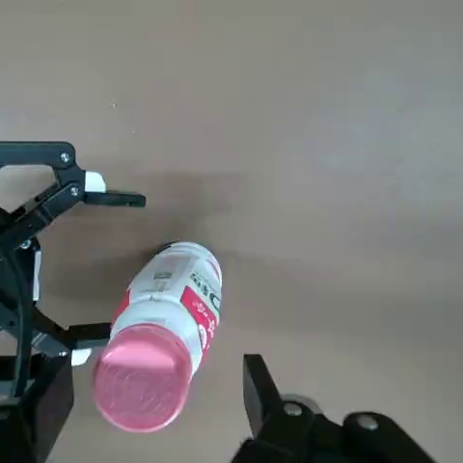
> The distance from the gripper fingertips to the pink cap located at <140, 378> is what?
Approx. 1.3 centimetres
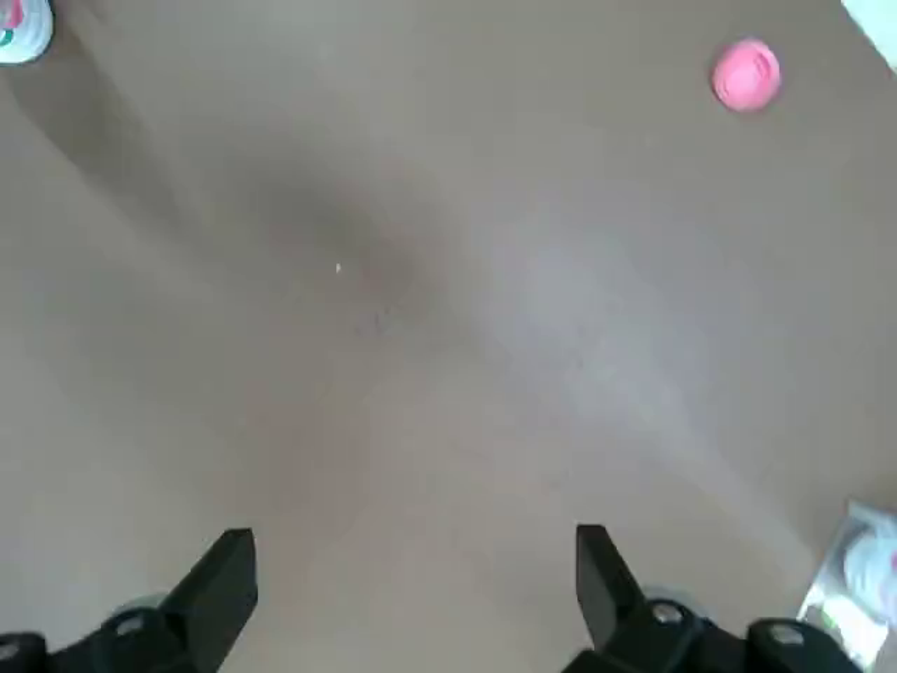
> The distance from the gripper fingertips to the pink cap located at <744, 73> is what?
Approx. 39.4 centimetres
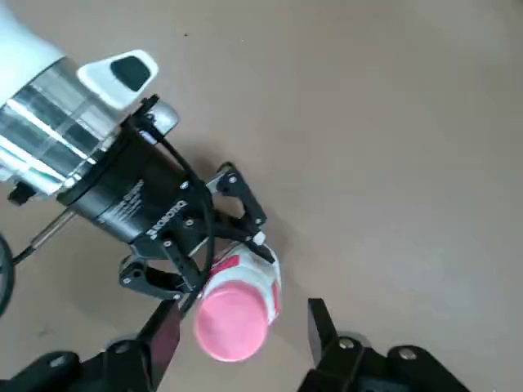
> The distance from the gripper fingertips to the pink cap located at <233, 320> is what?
Approx. 0.9 centimetres
